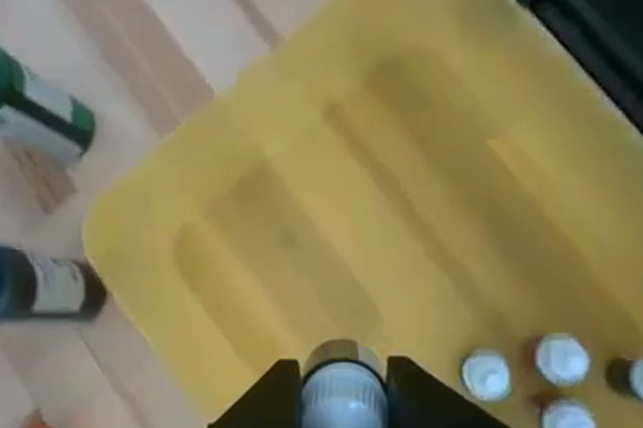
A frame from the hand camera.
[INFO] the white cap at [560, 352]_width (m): 0.020
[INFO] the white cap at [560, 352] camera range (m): 0.214
